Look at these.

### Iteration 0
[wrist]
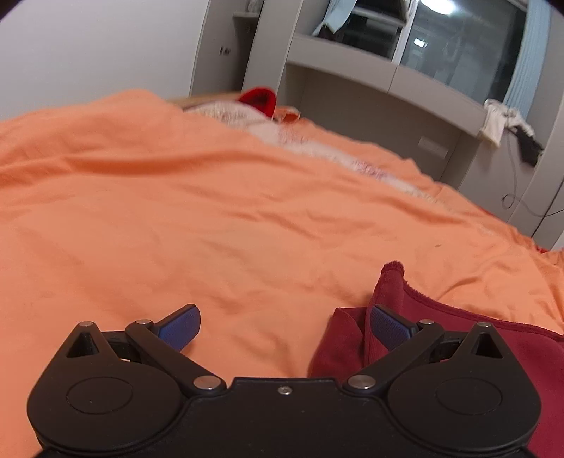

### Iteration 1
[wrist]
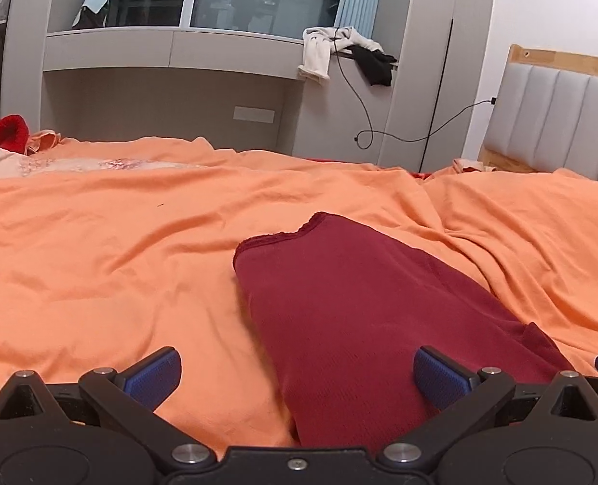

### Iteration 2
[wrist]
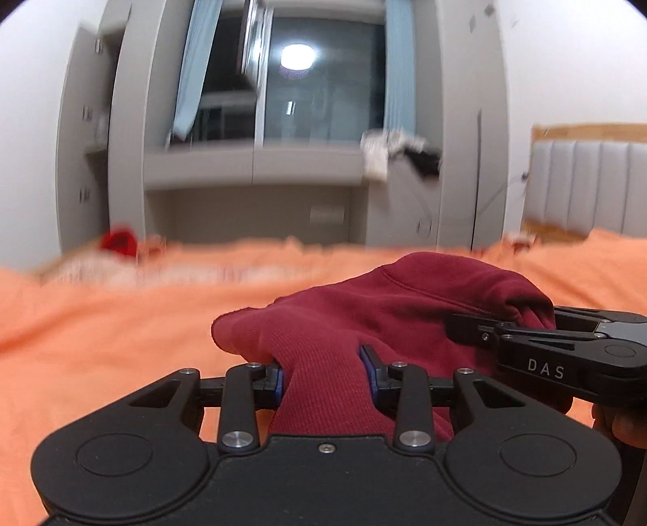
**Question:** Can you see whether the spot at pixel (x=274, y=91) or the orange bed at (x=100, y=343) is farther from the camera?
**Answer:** The spot at pixel (x=274, y=91).

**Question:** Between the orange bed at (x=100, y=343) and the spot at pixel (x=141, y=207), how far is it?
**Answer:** My estimate is 156.8 cm.

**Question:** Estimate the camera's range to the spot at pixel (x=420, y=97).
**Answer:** Maybe 185.8 cm.

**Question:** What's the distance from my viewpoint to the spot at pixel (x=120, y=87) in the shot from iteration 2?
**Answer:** I'd estimate 126.7 cm.

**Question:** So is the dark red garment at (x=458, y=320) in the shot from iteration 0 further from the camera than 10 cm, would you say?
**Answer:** yes

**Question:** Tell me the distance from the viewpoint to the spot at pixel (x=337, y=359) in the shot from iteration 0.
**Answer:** Approximately 17.6 cm.

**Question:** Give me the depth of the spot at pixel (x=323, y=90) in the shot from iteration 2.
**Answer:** About 220.7 cm from the camera.

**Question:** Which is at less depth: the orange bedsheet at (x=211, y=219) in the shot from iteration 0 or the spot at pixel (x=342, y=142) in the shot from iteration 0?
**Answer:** It looks like the orange bedsheet at (x=211, y=219) in the shot from iteration 0 is nearer.

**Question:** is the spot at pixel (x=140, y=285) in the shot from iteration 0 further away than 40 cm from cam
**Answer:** no

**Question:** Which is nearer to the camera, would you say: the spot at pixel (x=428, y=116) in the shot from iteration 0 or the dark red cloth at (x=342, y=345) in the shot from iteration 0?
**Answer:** The closer one is the dark red cloth at (x=342, y=345) in the shot from iteration 0.

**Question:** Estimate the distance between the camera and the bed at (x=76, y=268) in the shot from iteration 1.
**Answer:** Depth: 30.2 cm.

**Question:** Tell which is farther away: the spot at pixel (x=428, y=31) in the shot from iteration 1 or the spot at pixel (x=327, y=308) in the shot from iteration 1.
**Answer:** The spot at pixel (x=428, y=31) in the shot from iteration 1 lies farther out.

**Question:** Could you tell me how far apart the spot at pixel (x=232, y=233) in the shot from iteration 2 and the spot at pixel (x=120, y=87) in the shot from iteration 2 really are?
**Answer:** Roughly 139.6 cm in a straight line.

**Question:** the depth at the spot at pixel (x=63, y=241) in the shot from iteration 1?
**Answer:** That's 34.3 cm.

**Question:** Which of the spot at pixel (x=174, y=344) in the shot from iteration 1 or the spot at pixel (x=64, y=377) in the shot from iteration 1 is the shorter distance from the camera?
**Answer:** Going with the spot at pixel (x=64, y=377) in the shot from iteration 1.

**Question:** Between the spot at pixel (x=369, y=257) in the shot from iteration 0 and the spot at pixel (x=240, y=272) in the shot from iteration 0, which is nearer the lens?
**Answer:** That would be the spot at pixel (x=240, y=272) in the shot from iteration 0.

